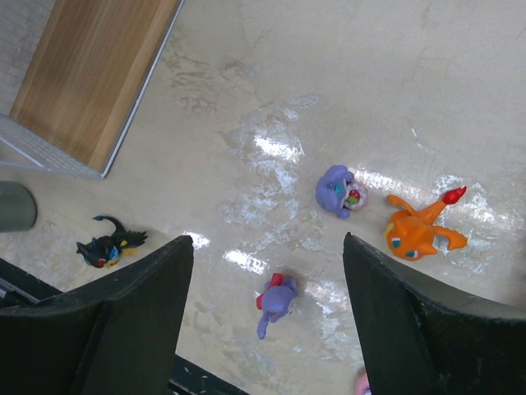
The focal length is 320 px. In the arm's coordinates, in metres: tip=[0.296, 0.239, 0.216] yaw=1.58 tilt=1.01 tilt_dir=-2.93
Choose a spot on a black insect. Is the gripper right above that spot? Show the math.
Black insect: at (111, 244)
Going straight down, the gripper lands at: (325, 237)
Gap right in the picture ≈ -0.235 m
Gap up in the picture ≈ -0.010 m
Picture right, in the arm's axes = (cos(yaw), sin(yaw)) = (cos(1.58), sin(1.58)) = (-0.009, 1.000)
Picture up, in the arm's axes = (-sin(yaw), cos(yaw)) = (-1.000, -0.009)
Move = gap right × picture right + gap up × picture up = -0.235 × (-0.009, 1.000) + (-0.010) × (-1.000, -0.009) = (0.012, -0.235) m
Goal = tip + move = (0.296, 0.239) + (0.012, -0.235) = (0.308, 0.004) m
Distance to move = √(0.012² + (-0.235)²) = 0.235 m
Lined up (within 0.02 m)? 0.235 ≥ 0.02, so no
